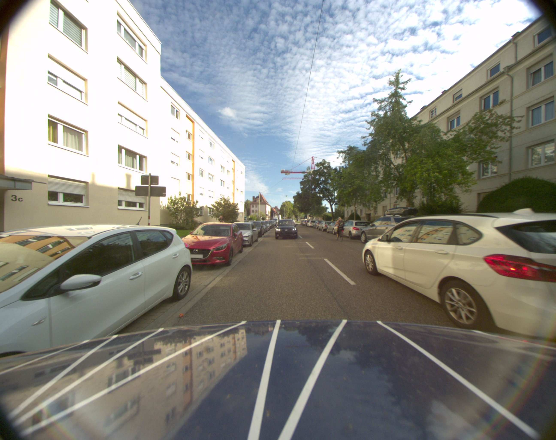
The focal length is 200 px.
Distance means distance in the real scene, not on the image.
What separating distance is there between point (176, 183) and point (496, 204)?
90.3ft

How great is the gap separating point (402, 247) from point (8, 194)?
1358 centimetres

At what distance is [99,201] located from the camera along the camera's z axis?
1127 centimetres

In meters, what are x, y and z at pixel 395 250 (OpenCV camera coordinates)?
(2.46, 0.59, 4.12)

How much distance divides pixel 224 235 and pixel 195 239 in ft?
7.25

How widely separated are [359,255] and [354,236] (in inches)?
268

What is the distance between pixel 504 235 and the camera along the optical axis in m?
2.19

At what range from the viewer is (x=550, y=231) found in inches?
74.3

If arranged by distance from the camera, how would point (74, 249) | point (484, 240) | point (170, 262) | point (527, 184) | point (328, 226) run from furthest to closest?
1. point (328, 226)
2. point (527, 184)
3. point (484, 240)
4. point (170, 262)
5. point (74, 249)

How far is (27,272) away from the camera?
2648 mm

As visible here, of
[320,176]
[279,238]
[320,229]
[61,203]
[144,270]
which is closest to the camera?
[144,270]

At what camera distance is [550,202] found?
9.88 meters

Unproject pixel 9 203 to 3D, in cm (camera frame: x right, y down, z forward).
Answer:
(-1069, -74, 774)

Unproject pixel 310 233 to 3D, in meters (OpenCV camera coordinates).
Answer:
(3.55, 1.27, 22.13)

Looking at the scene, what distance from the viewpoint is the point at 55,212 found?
9.22 meters

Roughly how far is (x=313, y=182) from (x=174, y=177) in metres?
24.9

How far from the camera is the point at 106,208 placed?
11.7 metres

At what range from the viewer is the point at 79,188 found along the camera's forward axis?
1038cm

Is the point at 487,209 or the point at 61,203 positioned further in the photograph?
the point at 487,209

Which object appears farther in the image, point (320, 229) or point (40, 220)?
point (320, 229)

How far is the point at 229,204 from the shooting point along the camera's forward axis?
29763 millimetres

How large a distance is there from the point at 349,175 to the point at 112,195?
2526 cm

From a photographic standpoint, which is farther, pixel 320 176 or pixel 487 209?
pixel 320 176
